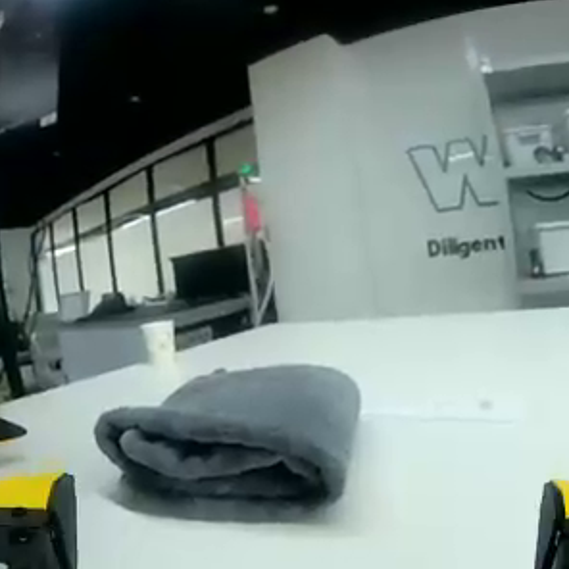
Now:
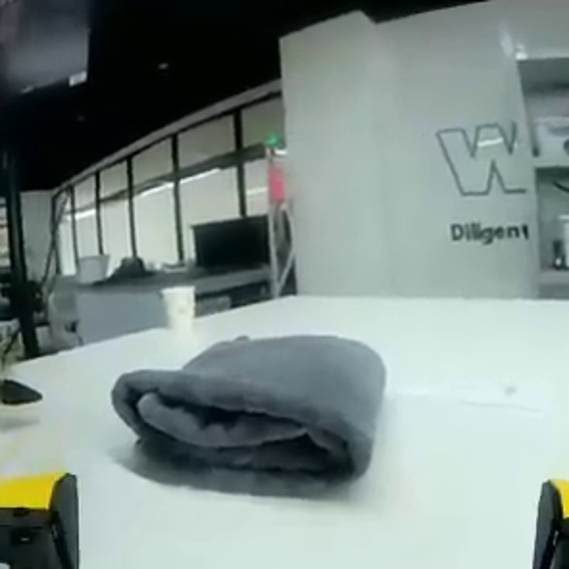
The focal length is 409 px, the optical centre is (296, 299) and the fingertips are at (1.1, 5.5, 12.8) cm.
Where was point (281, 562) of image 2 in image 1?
out of view
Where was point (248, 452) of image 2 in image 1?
[228, 481]
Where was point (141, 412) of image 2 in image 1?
[123, 448]
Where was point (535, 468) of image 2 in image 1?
[515, 478]
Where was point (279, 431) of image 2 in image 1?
[255, 460]
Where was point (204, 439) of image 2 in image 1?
[184, 471]
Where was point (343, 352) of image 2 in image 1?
[316, 380]
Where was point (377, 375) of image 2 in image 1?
[352, 400]
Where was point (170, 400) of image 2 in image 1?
[151, 435]
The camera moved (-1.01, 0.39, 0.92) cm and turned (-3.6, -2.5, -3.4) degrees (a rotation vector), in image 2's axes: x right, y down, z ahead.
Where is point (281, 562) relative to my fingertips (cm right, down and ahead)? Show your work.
In image 1: out of view, so can't triangulate
Depth ≈ 17.9 cm
Right of the camera ≈ -0.8 cm
Down from the camera ≈ 13.5 cm
Offset = (right, down, depth) - fingertips = (-0.8, 13.5, 17.9) - (1.1, 5.5, 12.8) = (-1.9, 8.0, 5.1) cm
Between the fingers? no
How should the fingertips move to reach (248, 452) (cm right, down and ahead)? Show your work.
In image 1: (228, 481)
Lens distortion: too large to triangulate
Depth ≈ 24.8 cm
Right of the camera ≈ -3.0 cm
Down from the camera ≈ 9.8 cm
Offset = (right, down, depth) - fingertips = (-3.0, 9.8, 24.8) - (1.1, 5.5, 12.8) = (-4.1, 4.3, 12.0) cm
Between the fingers? no
